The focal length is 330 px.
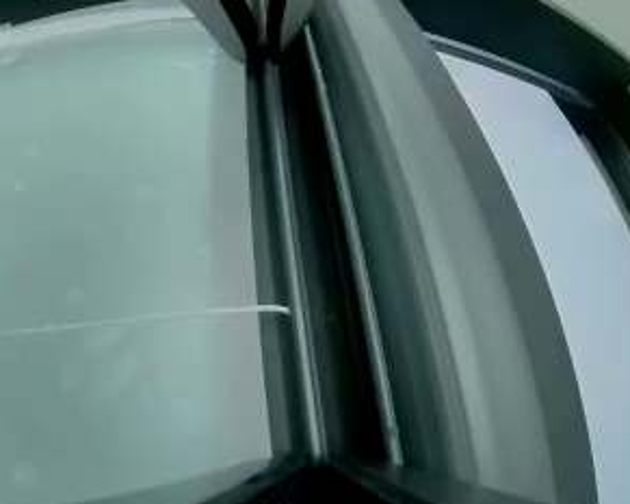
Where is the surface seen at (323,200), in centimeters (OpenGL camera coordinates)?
(0.4, 2.3, -14.6)

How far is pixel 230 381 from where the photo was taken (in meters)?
0.173

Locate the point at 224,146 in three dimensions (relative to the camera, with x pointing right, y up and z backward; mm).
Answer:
(-71, 85, -252)

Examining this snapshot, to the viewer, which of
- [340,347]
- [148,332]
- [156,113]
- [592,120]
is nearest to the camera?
[340,347]

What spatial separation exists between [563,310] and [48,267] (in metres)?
0.451

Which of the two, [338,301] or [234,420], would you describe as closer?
[338,301]

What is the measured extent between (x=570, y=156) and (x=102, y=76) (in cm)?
62.7

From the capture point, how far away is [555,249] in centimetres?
32.9

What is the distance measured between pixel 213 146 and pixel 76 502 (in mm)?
260

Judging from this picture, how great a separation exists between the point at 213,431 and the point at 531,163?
0.475 m

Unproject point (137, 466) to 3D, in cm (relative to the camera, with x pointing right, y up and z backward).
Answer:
(-9.7, -11.3, -14.0)

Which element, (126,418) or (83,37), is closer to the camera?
(126,418)

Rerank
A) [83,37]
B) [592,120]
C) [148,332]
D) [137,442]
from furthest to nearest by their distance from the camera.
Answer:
[592,120], [83,37], [148,332], [137,442]

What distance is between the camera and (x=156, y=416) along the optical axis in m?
0.155

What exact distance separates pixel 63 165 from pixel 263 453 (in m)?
0.252

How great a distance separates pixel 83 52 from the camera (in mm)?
282

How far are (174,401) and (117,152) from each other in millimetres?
191

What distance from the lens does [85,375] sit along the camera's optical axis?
0.512 feet

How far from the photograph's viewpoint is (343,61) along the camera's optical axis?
0.171 m

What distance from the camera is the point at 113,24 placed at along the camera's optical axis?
0.310 m

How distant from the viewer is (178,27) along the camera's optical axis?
32.4 centimetres

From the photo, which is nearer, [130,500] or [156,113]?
[130,500]

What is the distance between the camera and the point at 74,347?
162 mm
